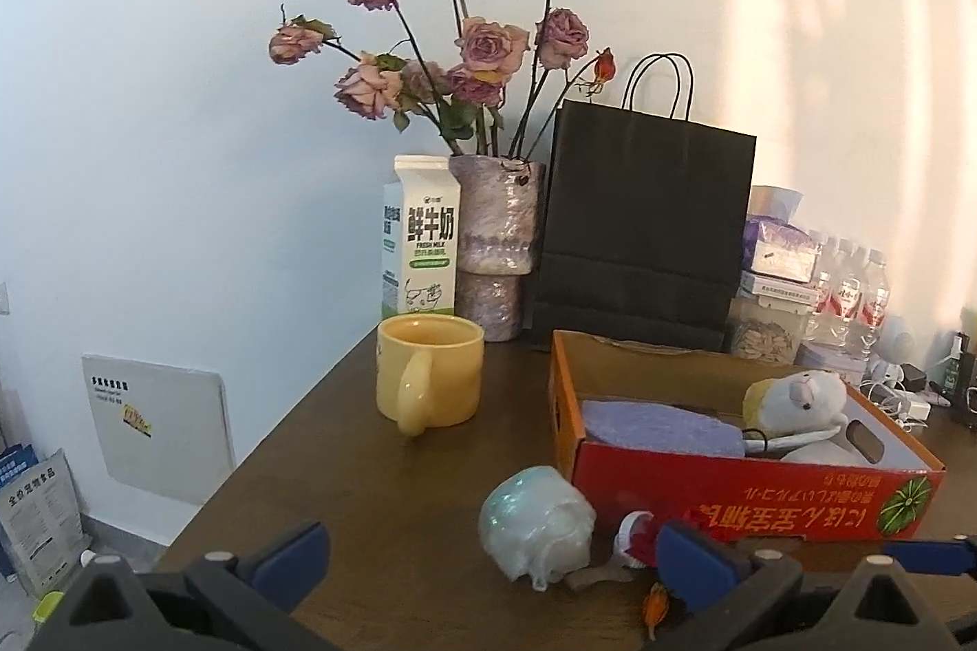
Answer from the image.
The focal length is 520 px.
Prompt: Does the yellow mug come in narrower than 40 millimetres? Reply YES or NO.
Response: NO

Prompt: What horizontal direction, left or right, takes the yellow mug to the red cardboard box seen at <733, 497> in this picture?
Response: right

Prompt: The spot occupied by the red cardboard box seen at <733, 497> is where the milk carton seen at <423, 201> needs to end up; what move in the camera's left/right, up/down and forward/back directions gets it there? Report lengths in millimeters.
Response: 240 to the right, then 291 down, then 245 back

